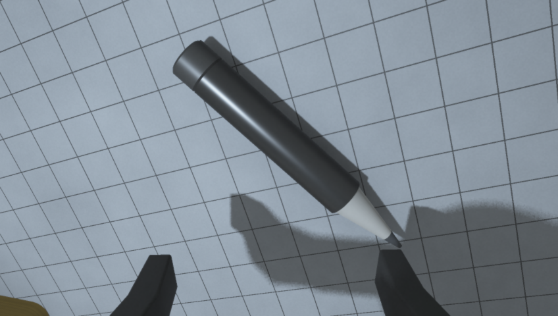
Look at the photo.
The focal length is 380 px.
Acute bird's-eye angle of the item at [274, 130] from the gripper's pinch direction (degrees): 41
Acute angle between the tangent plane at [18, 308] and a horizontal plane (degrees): 90
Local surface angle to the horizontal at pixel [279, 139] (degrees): 20
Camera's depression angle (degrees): 66
